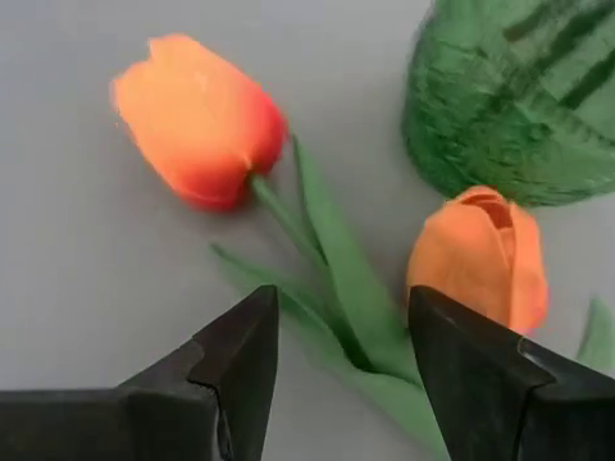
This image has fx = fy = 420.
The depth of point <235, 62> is 14.3 centimetres.
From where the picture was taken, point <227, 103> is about 11.1 centimetres away.
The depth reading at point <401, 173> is 14.5 centimetres.
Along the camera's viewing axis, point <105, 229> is 11.7 centimetres out.
